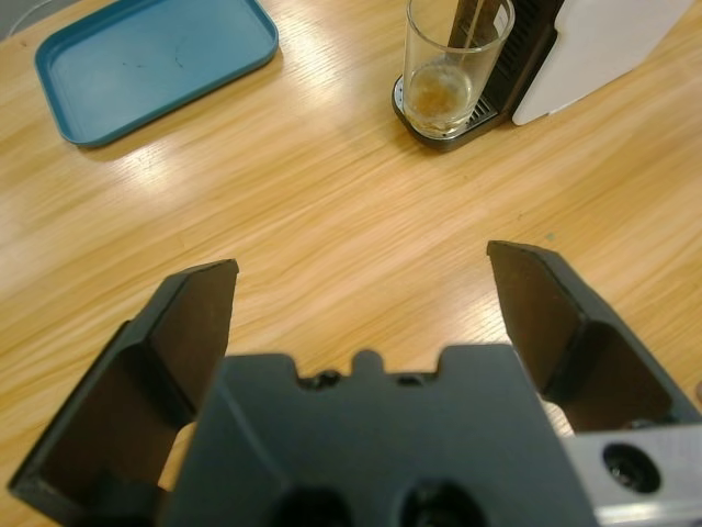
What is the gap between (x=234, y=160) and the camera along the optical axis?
1.025 ft

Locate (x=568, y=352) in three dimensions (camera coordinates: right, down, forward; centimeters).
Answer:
(5.0, 1.6, 7.7)

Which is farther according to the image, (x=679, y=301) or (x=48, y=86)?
(x=48, y=86)

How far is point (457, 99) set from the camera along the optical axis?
0.26 meters

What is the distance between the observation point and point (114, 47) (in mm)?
342

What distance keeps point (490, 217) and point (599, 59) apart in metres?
0.16

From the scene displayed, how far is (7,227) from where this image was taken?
296mm

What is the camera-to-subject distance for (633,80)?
33.4cm

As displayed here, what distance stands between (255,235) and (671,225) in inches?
15.05

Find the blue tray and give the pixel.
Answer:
(155, 60)

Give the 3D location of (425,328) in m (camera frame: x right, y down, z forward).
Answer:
(0.056, 0.037, 0.273)

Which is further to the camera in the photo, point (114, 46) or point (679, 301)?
point (114, 46)

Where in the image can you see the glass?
[455,49]

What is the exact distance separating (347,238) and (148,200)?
18.9cm

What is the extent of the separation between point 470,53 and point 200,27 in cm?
30.6

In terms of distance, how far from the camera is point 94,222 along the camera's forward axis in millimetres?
297

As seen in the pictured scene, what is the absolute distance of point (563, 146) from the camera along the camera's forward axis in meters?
0.31

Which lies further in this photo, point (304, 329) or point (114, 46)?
point (114, 46)

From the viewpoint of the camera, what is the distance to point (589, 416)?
0.253 ft
